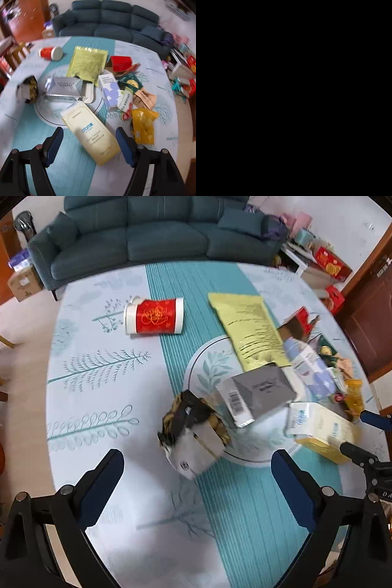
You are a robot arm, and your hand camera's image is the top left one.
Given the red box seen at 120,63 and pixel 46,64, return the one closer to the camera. The red box seen at 120,63, it seems.
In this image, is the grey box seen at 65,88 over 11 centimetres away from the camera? yes
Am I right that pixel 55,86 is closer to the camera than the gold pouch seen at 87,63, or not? yes
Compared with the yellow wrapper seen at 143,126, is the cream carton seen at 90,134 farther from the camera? no
